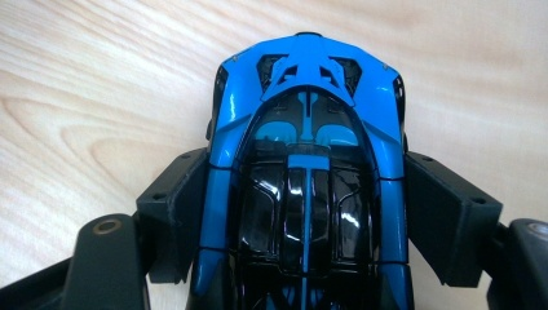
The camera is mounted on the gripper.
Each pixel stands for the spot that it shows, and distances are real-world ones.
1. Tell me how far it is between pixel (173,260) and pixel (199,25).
approximately 0.112 meters
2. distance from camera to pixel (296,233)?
approximately 0.072 meters
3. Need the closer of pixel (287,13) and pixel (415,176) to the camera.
pixel (415,176)
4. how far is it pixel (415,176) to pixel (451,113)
approximately 0.068 meters
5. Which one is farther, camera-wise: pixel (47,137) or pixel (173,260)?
pixel (47,137)
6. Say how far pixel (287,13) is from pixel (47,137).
approximately 0.122 meters
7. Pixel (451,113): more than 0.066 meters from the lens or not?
yep
